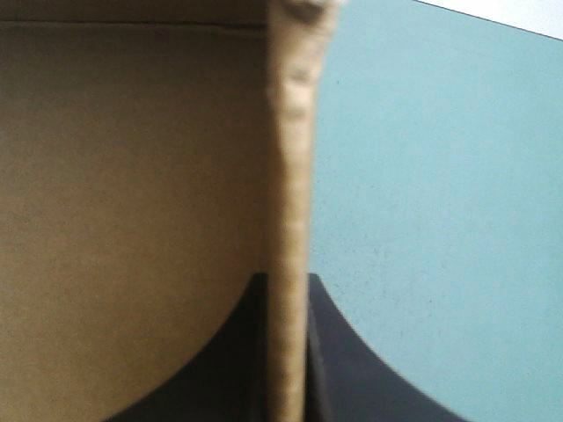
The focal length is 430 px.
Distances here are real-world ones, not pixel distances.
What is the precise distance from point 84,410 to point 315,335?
0.120 metres

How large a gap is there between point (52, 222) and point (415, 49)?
468 mm

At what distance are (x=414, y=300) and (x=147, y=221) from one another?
13.28 inches

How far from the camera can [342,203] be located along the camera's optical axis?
442mm

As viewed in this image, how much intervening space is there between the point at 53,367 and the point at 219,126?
0.105 m

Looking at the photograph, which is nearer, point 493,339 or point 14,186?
point 14,186

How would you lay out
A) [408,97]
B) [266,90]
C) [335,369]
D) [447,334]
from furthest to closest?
[408,97] → [447,334] → [266,90] → [335,369]

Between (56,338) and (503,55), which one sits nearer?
(56,338)

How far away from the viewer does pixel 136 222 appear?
0.497 ft

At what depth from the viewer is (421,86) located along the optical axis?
1.637 feet

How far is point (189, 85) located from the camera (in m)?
0.145

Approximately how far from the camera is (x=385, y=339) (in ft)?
1.339

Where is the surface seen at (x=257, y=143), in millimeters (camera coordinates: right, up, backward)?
(-8, 16, -150)

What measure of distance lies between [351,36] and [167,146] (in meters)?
0.412

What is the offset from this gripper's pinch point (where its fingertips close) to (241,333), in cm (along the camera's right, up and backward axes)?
(-0.9, 0.4, 3.6)

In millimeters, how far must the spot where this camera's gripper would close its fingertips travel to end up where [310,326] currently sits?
33

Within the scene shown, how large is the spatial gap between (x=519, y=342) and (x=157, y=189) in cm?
41.5

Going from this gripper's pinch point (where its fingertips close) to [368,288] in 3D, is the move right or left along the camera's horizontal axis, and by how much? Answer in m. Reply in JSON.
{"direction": "right", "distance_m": 0.083}

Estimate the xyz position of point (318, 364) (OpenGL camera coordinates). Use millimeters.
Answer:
(7, -30, -76)

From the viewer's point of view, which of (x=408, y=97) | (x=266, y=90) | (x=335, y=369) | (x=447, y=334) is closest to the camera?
(x=335, y=369)

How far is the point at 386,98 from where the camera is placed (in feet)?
1.599

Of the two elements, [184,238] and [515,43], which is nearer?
[184,238]

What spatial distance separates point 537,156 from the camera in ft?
1.614

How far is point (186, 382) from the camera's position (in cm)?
6.9

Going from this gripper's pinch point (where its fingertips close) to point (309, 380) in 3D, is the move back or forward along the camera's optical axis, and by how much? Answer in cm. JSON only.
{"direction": "back", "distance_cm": 4.4}

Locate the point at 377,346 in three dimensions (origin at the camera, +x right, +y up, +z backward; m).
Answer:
(0.090, -0.145, -0.405)

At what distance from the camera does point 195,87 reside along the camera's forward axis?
0.477ft
